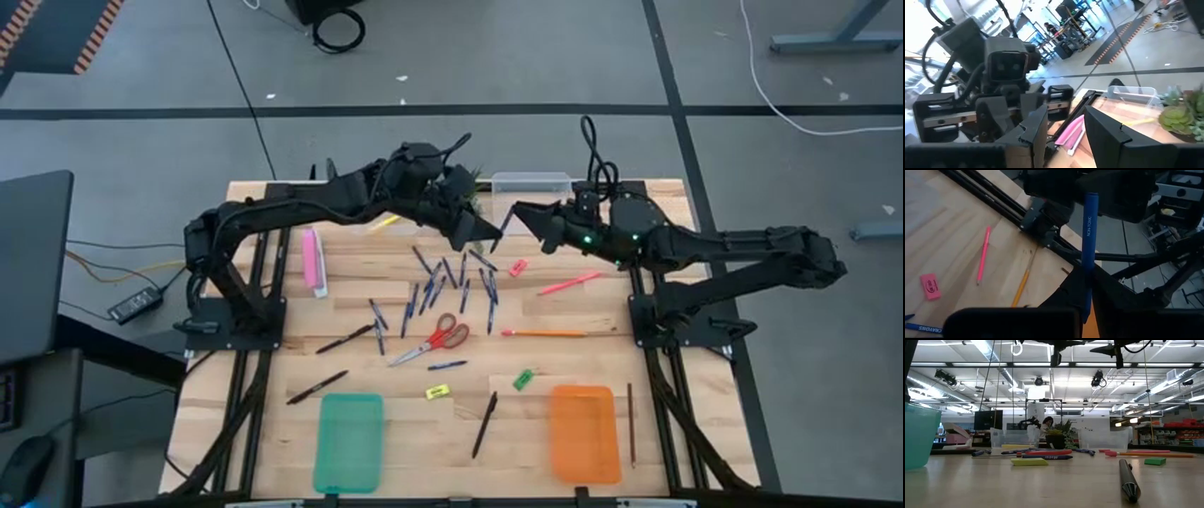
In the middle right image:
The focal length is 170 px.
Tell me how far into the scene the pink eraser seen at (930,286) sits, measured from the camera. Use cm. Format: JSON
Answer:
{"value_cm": 31.1}
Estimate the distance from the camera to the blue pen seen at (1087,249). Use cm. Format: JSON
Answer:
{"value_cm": 9.7}
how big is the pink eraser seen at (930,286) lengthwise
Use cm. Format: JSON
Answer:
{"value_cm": 5.0}
